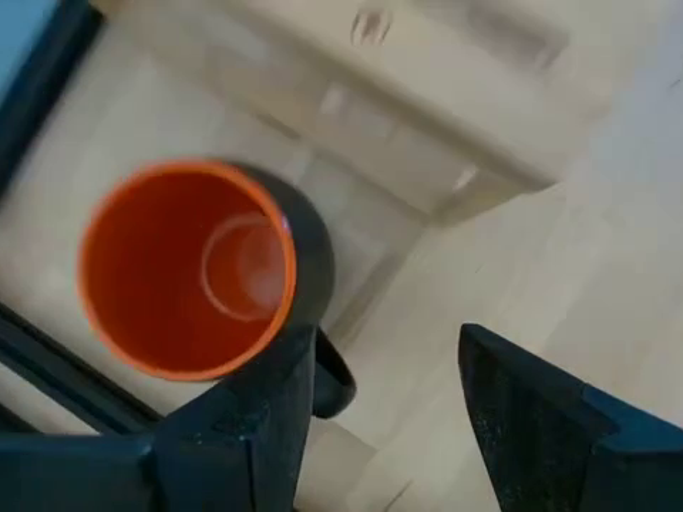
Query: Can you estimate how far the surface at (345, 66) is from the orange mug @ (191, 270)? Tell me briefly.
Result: About 15 cm, straight-line.
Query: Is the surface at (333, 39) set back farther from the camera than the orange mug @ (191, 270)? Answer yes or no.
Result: No
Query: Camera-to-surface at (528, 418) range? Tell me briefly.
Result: About 7 cm.
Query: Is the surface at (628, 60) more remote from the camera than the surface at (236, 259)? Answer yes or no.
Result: No
